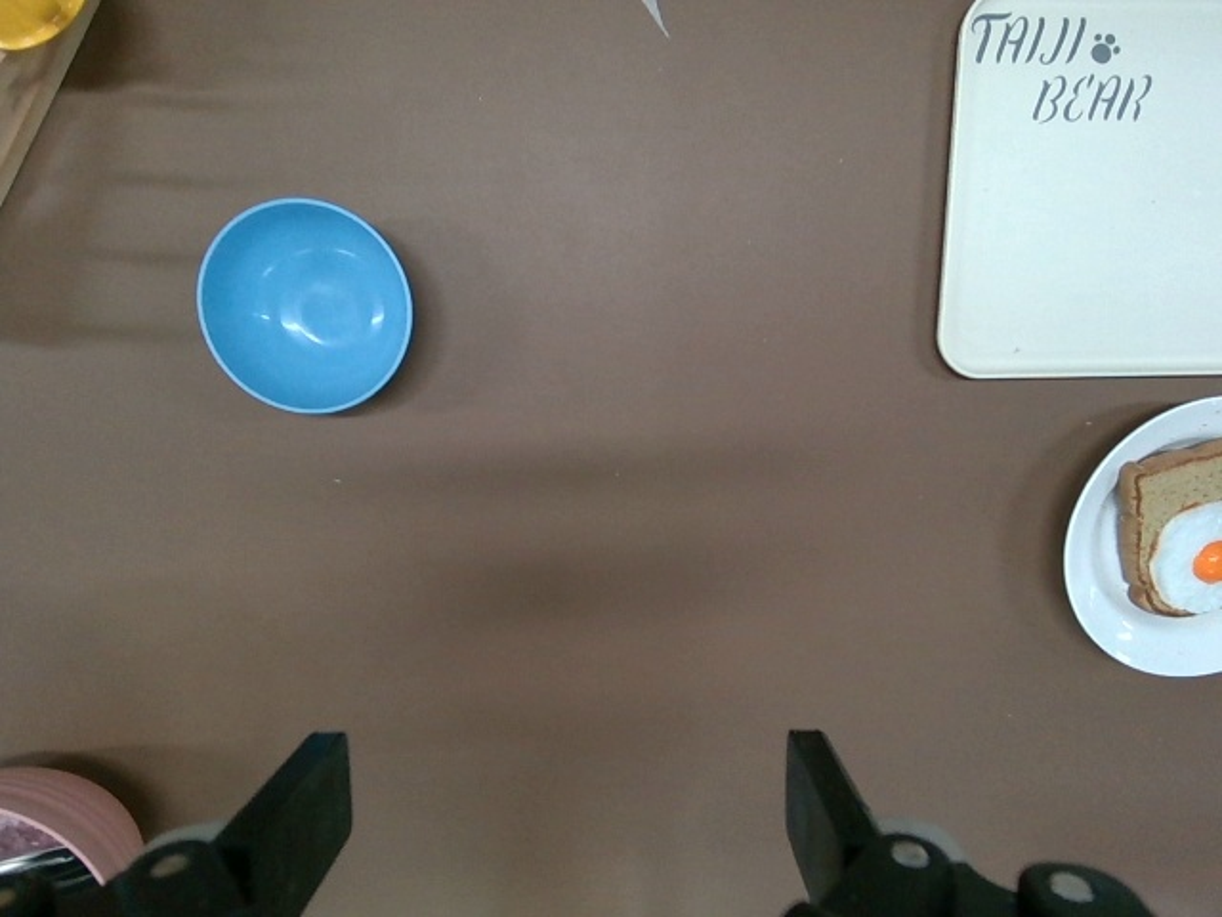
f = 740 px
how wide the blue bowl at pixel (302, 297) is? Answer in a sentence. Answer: From the image, the width of the blue bowl at pixel (302, 297) is estimated at 13.0 centimeters.
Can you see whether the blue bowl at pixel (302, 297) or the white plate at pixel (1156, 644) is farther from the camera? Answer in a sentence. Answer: Seen from the camera, of the blue bowl at pixel (302, 297) and the white plate at pixel (1156, 644) the further one is the white plate.
